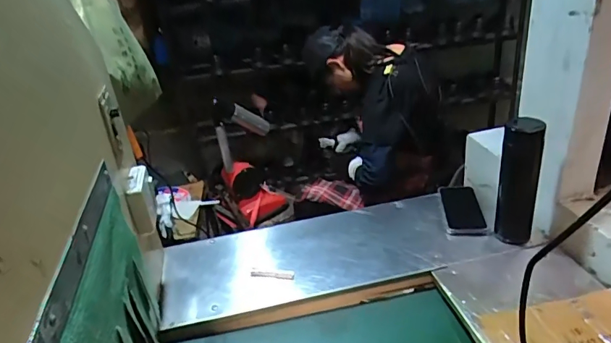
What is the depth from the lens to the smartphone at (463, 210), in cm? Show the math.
Edge pixels: (463, 186), (463, 234)
Real size parallel to the image plane ~ 10.1 cm
Apparent size = 234 - 186 = 48 px
Focal length ~ 470 px
Distance = focal length * real size / apparent size = 470 * 10.1 / 48 = 98.9 cm
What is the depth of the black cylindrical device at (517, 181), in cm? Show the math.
Edge pixels: (526, 117), (512, 244)
Real size parallel to the image plane ~ 22.8 cm
Apparent size = sqrt((526 - 512)**2 + (244 - 117)**2) = 128 px
Distance = focal length * real size / apparent size = 470 * 22.8 / 128 = 83.7 cm
